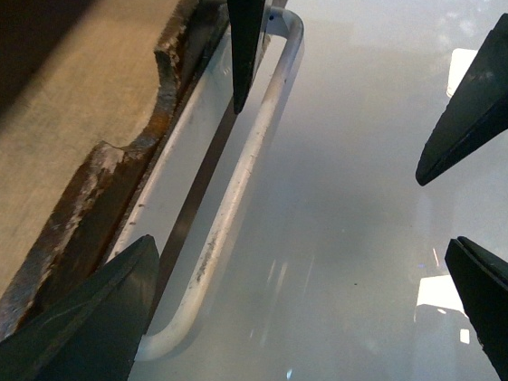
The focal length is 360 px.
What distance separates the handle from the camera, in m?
0.167 m
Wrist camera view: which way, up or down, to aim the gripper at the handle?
up
